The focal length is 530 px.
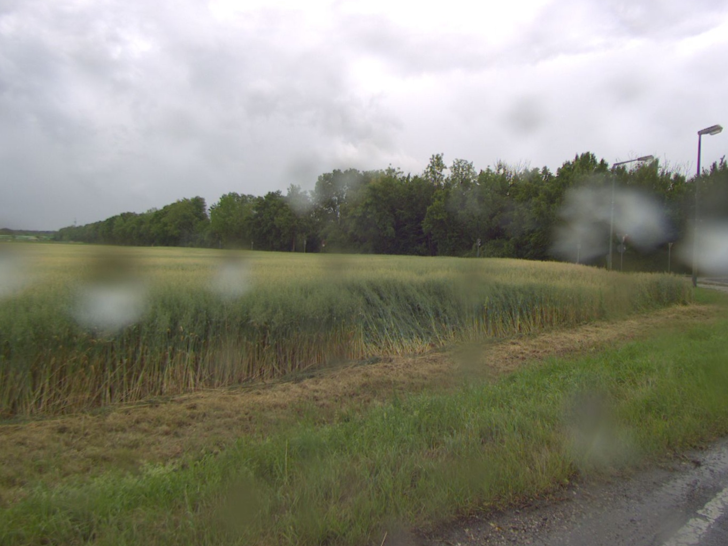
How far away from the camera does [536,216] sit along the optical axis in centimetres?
5941

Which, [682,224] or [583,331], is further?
[682,224]

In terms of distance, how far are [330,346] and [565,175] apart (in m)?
58.0

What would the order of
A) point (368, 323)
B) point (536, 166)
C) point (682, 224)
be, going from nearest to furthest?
point (368, 323) < point (682, 224) < point (536, 166)

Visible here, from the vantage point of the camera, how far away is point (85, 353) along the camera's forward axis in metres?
5.60

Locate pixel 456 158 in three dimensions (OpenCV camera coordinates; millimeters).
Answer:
(13049, -15566, 74406)

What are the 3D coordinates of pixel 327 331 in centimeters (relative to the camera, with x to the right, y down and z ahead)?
(-52, 80, 752)

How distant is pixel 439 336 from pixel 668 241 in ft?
161

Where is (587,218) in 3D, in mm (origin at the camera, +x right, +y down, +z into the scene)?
(22555, -5233, 53640)

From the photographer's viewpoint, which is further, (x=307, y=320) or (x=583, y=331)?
(x=583, y=331)

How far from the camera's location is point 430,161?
241 feet

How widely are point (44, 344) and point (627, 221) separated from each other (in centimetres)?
5482

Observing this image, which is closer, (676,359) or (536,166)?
(676,359)

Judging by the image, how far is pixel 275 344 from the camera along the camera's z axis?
6.92 metres

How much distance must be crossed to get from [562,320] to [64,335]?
378 inches

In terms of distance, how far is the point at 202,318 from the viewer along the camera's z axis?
22.7ft

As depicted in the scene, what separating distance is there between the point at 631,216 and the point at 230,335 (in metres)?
55.4

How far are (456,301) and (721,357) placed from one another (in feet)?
16.2

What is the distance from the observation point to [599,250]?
183 ft

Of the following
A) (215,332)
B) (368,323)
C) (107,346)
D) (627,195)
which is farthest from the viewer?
(627,195)

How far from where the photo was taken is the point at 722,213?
47.1m

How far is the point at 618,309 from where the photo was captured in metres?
13.2

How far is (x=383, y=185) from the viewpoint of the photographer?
79.3 meters
